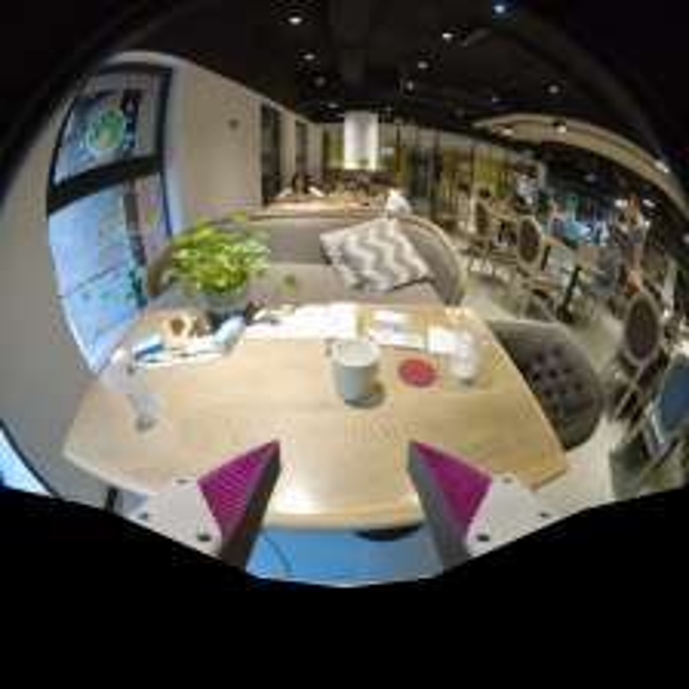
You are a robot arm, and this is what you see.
Answer this for the image: the spot at (407, 493) closer to the camera than the mug located at (355, 367)? (yes/no) Yes.
For my depth test, please say which of the spot at (435, 136) and the spot at (266, 158) is the farther object. The spot at (435, 136).
depth of the spot at (512, 189)
I need it in feet. About 15.7 feet.
Which is the far one, the spot at (290, 195) or the spot at (321, 355)? The spot at (290, 195).
